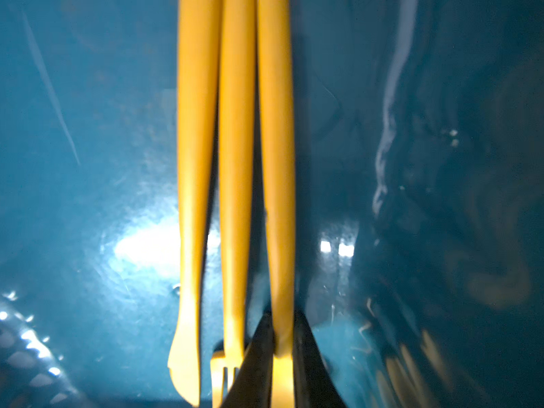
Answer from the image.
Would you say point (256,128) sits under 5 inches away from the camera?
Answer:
yes
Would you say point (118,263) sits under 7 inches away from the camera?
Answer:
yes
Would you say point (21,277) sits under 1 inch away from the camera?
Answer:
no
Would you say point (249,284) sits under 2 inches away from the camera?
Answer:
no
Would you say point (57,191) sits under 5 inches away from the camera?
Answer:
yes
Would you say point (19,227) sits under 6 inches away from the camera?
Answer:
yes
